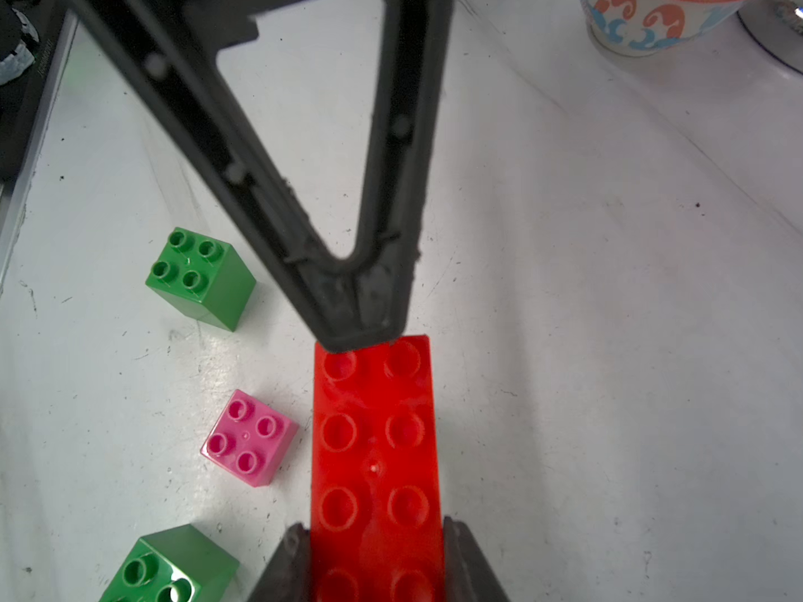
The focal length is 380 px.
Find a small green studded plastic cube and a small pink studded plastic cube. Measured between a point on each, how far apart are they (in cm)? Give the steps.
Small green studded plastic cube: pixel (202, 277), depth ≈ 17.5 cm
Small pink studded plastic cube: pixel (246, 445), depth ≈ 17.2 cm
Gap across the image ≈ 7.5 cm
Depth gap = 17.5 - 17.2 = 0.3 cm
Total distance = sqrt(gap across the image^2 + depth gap^2) = sqrt(7.5^2 + 0.3^2) = 7.5 cm
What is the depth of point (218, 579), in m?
0.15
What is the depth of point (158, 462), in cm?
18.9
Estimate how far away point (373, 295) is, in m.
0.06
